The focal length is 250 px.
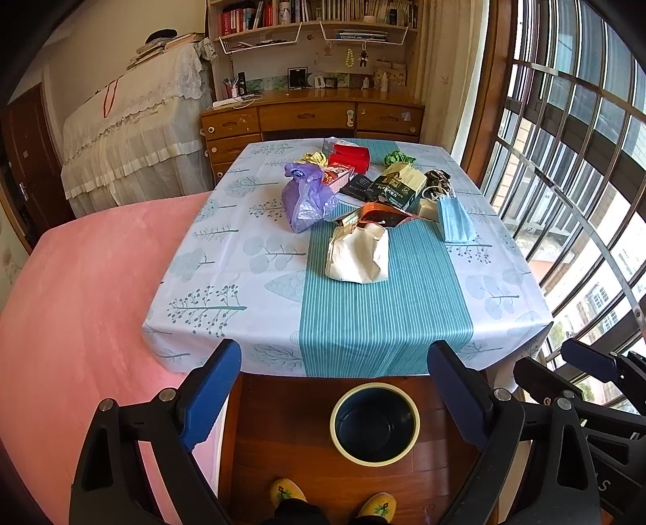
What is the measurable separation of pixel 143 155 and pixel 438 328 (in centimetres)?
163.0

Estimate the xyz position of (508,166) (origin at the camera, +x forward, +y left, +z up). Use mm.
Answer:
(785, -791, 473)

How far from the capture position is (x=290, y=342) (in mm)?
261

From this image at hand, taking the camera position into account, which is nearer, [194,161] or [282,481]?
[282,481]

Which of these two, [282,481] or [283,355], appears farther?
[282,481]

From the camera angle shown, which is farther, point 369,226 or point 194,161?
point 194,161

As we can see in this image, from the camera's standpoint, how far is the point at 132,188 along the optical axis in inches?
44.63

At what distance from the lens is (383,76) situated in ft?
3.55

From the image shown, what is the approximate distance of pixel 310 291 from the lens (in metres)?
0.30

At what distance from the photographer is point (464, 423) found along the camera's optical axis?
0.218 ft

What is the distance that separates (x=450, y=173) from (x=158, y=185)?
152.5cm

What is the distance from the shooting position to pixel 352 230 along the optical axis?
30.9 centimetres

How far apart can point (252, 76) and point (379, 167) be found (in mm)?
1383

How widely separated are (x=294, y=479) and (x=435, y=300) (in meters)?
0.77

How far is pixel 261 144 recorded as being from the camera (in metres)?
0.66

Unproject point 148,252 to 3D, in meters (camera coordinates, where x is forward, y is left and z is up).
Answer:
(0.529, 0.484, 0.059)

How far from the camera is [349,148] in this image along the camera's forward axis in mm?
536

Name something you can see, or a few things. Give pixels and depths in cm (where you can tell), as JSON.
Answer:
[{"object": "orange wrapper", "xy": [380, 216], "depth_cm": 33.3}, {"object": "purple plastic bag", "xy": [305, 198], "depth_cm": 35.8}, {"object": "round dark bin", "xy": [374, 460]}, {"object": "dark green box", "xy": [396, 188], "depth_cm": 41.5}, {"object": "blue face mask", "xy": [454, 220], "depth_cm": 37.2}, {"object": "red box", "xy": [349, 158], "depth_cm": 50.9}]
